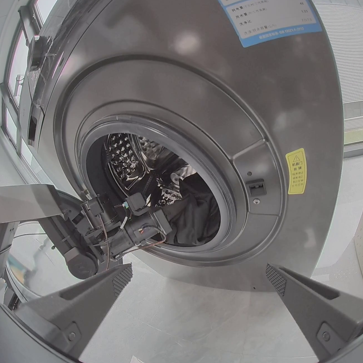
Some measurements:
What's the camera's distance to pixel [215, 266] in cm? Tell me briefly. Around 32.3 centimetres.
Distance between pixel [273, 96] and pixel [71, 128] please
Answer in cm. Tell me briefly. Around 28.5 centimetres, point to point.
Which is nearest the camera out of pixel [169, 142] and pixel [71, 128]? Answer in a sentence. Pixel [169, 142] is nearer.
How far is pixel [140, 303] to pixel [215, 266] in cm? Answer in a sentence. It comes to 52.2 centimetres.
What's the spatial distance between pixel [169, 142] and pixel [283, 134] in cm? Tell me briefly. 11.4 centimetres
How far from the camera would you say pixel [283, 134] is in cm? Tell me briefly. Approximately 10.5 centimetres.
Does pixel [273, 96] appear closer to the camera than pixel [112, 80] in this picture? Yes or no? yes
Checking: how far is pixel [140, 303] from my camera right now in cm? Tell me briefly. 55.2 centimetres, roughly.
